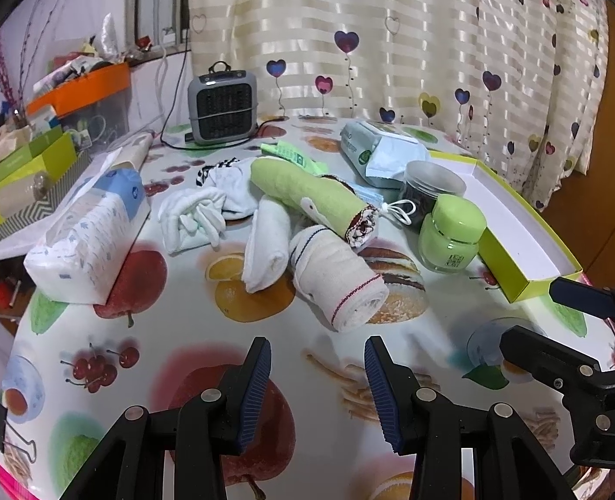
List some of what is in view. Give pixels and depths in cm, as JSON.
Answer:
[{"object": "cream roll", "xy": [343, 284], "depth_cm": 16.2}, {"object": "lime-green rolled towel", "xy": [308, 192], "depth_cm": 19.7}]

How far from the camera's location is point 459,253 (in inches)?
8.16

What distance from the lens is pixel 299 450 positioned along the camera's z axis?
0.121 meters

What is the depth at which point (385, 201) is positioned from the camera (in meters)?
0.316

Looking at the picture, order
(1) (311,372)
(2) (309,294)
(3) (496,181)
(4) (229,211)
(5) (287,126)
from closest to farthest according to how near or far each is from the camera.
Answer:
(1) (311,372), (2) (309,294), (4) (229,211), (3) (496,181), (5) (287,126)

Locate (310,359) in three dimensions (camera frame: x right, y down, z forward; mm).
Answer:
(2, 72, 166)

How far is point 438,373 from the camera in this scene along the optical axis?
0.158 m

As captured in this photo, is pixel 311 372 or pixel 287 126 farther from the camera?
pixel 287 126

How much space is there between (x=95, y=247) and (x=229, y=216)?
0.448 feet

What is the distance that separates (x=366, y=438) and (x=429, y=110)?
0.803 m

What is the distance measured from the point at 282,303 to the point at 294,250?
4.2 centimetres

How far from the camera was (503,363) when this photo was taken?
0.159 m

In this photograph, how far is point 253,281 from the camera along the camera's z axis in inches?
7.71

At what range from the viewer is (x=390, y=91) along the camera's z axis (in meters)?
0.598

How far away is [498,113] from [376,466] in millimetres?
952

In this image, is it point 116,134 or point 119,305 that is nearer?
point 119,305

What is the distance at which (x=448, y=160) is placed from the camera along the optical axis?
0.401m

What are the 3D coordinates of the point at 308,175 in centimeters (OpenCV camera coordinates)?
(0.0, -5.8, 20.6)
